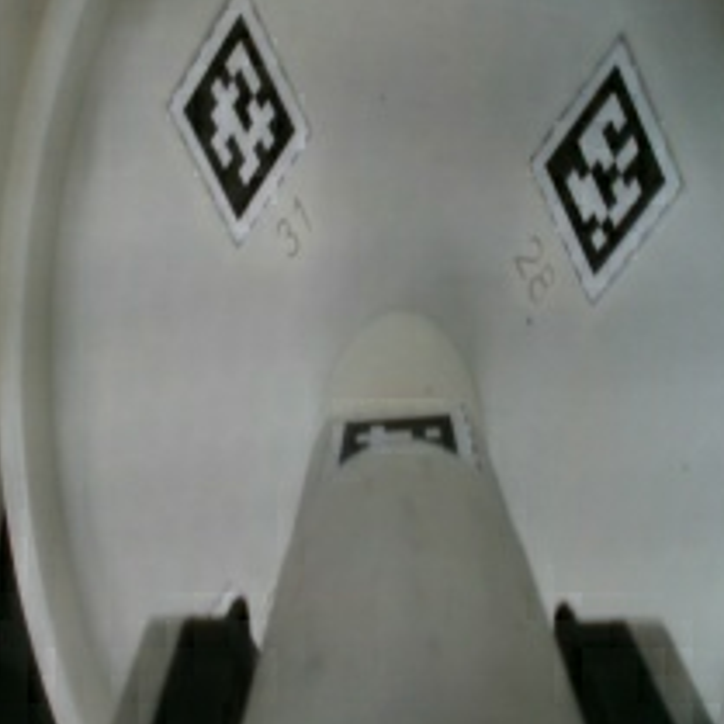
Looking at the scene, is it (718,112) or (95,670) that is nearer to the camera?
(718,112)

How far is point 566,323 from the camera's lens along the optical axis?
132 mm

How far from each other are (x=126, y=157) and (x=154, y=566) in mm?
61

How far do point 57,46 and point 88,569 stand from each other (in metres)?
0.08

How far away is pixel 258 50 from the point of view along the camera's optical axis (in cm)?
12.8

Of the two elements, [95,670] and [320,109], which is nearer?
[320,109]

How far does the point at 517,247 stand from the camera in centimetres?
13.0

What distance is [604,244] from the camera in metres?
0.13

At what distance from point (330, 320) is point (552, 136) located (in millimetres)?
58

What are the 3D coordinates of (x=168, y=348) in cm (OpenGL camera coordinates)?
(-4.9, 0.2, -14.0)

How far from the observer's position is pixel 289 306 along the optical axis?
0.14 meters

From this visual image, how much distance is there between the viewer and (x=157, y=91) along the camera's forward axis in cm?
13.0

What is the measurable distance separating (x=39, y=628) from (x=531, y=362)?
0.13m

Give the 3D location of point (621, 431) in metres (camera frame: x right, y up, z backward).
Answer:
(0.064, -0.010, -0.135)

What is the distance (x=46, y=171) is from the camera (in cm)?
12.7

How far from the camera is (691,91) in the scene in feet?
0.40

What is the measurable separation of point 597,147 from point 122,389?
12.1cm

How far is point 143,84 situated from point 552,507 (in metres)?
0.12

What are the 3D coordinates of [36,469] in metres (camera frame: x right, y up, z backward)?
(-0.083, -0.015, -0.140)

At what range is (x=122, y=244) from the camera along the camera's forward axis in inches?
5.38
